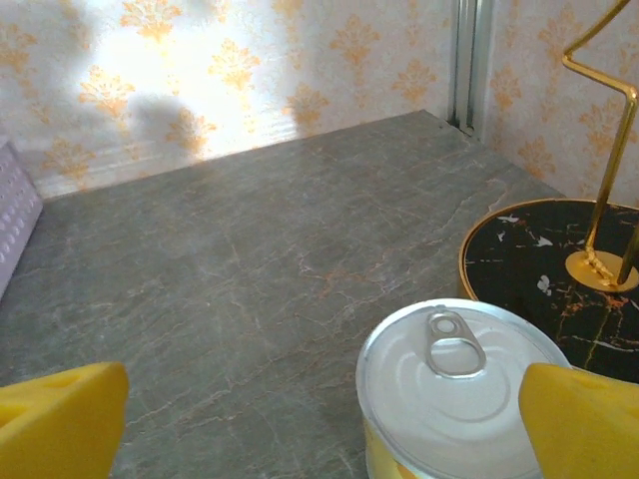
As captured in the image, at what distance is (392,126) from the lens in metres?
0.483

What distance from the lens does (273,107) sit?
0.472 meters

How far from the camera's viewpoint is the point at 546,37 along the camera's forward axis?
372 mm

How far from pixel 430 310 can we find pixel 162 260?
24.0cm

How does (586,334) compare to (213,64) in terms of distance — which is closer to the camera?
(586,334)

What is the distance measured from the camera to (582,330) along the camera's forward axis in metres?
0.192

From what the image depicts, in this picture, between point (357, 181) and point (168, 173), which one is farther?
point (168, 173)

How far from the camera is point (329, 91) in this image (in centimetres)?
47.7

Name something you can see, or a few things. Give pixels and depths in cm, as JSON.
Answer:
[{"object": "pull-tab can", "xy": [455, 399], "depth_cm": 13.0}]

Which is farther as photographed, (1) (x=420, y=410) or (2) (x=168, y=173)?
(2) (x=168, y=173)

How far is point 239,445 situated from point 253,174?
0.298 m

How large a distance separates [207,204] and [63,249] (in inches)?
5.39

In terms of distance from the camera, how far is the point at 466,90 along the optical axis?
0.491 meters

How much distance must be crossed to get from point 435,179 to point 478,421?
27.5 cm

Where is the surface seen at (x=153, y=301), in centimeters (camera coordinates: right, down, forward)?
(-12.4, 4.8, 28.4)

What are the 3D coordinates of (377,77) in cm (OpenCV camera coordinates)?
(6.7, -19.7, 48.2)

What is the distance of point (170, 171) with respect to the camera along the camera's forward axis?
0.481m

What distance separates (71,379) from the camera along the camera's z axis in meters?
0.080
